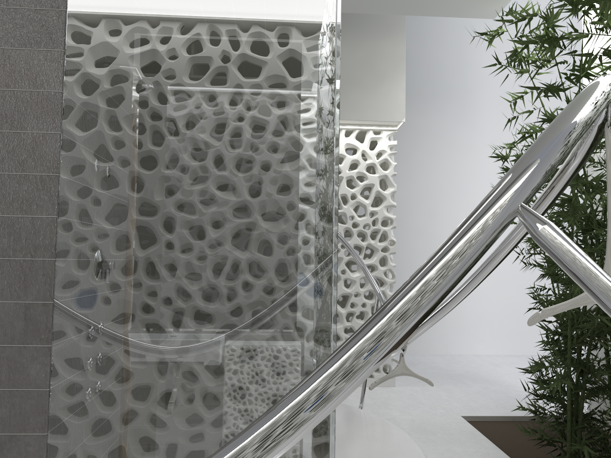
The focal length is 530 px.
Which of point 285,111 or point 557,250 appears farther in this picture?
point 285,111

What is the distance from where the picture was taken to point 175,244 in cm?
168

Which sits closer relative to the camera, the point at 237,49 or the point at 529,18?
the point at 237,49

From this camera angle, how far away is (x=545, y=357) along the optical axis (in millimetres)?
3833

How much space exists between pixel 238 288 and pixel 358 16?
5.28m

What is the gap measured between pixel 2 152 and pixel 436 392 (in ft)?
18.1

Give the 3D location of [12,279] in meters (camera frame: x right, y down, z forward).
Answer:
(-0.91, 0.16, 1.64)

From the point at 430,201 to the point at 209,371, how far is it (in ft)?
24.9

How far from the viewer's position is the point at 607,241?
4.64ft

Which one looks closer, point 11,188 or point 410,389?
point 11,188

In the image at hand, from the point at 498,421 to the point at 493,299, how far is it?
3845 mm

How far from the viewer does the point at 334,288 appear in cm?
169

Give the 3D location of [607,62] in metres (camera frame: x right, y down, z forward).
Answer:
(2.24, -1.24, 3.94)

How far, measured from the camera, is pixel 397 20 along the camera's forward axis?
6.18 m

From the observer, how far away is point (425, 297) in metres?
0.77

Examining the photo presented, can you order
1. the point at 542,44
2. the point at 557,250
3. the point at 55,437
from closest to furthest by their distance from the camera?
the point at 557,250 < the point at 55,437 < the point at 542,44

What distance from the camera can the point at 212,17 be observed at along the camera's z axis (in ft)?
5.66

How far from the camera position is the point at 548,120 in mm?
3617

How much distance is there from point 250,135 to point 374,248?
16.0 feet

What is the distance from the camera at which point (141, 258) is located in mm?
1666

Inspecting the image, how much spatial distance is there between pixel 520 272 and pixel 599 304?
28.5ft

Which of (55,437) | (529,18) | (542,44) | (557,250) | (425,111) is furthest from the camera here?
(425,111)

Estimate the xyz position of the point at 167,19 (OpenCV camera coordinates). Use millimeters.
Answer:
(-446, -680, 1715)
